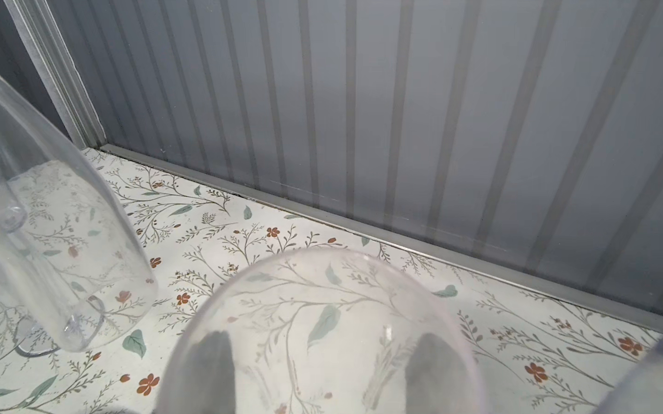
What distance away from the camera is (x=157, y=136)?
1.900 ft

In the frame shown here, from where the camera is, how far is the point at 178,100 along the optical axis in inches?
19.53

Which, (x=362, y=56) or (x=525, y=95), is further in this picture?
(x=362, y=56)

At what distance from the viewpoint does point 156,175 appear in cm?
52.7

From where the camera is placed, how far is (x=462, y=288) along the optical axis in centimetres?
34.1

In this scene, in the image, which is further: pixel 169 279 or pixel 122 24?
pixel 122 24

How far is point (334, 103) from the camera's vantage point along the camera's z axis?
370 mm

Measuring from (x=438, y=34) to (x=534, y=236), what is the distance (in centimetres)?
22.9

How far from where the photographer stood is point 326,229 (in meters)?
0.416

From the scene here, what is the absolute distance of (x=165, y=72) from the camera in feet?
1.555

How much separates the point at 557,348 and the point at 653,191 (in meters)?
0.153

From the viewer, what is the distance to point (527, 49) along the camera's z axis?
0.847 feet

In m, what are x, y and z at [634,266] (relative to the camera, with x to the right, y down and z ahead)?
(0.298, 0.053, 0.320)

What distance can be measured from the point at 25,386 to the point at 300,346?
1.120 ft

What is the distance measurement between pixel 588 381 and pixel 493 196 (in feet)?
0.542

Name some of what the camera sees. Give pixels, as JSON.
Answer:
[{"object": "upright wine glass", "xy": [323, 341]}]

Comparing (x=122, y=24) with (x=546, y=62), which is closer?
(x=546, y=62)

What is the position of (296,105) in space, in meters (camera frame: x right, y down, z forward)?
(-0.047, -0.125, 0.397)
